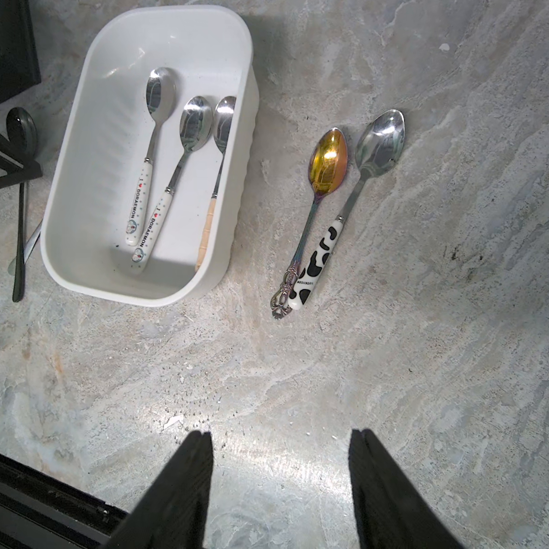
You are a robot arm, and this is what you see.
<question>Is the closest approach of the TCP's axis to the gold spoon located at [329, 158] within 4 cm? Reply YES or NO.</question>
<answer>NO</answer>
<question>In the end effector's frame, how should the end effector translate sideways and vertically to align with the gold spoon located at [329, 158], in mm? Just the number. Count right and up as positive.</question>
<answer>[48, 50]</answer>
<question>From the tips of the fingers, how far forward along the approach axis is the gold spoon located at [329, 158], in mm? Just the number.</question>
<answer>215</answer>
